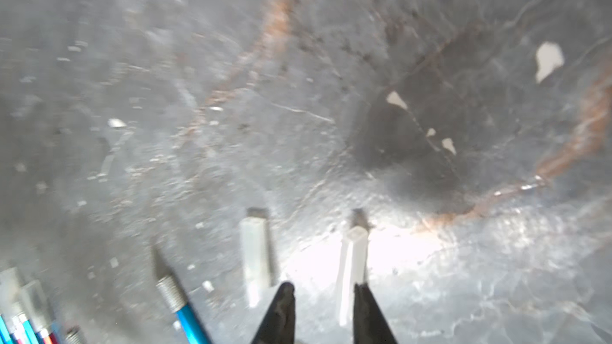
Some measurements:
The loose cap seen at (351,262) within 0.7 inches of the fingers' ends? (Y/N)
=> N
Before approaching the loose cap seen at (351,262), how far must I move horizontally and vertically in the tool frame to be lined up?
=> right: 0.4 inches; down: 0.9 inches
